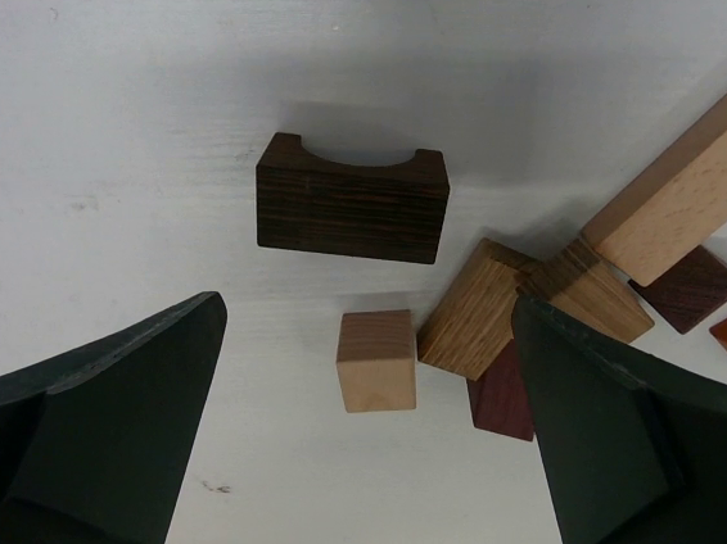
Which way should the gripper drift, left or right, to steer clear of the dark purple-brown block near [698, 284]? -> left
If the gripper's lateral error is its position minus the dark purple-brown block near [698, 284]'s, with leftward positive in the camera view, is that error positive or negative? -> positive
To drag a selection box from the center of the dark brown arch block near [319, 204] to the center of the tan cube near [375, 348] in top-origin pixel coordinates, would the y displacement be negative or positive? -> positive
